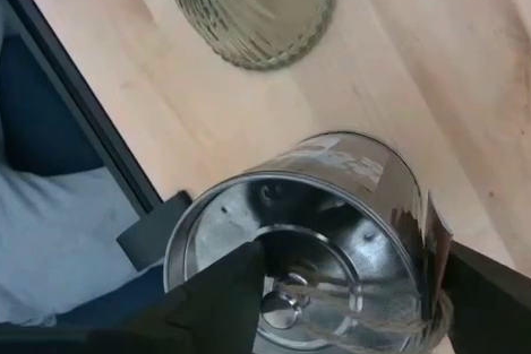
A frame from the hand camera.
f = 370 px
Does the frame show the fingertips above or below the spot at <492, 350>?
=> above
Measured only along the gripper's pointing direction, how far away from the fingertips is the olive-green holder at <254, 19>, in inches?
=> 3.7in
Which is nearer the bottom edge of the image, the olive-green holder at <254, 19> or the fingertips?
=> the fingertips
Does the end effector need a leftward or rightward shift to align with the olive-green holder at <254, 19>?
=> left
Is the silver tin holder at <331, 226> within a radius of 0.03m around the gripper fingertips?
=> yes
